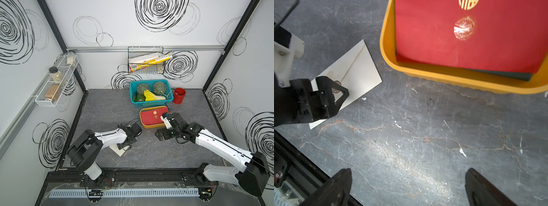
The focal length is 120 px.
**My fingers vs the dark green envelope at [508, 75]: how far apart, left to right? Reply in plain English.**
To be in line with the dark green envelope at [508, 75], the fingertips should slide 15.4 cm to the right.

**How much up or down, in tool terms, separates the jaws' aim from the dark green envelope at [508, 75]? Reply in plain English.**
For the arm to point straight at the dark green envelope at [508, 75], its up/down shift in the gripper's own frame is 4.6 cm up.

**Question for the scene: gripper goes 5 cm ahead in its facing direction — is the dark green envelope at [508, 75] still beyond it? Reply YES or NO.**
YES

